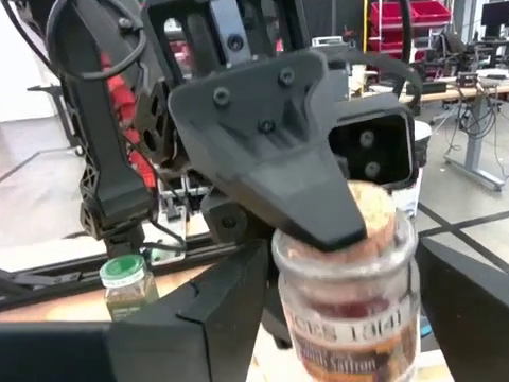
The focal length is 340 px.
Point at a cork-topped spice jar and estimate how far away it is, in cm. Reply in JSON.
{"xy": [350, 288], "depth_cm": 8.1}
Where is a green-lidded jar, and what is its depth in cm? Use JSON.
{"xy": [128, 281], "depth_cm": 35.9}
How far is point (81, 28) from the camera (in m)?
0.372
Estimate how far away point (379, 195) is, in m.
0.093
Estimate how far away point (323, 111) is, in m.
0.124
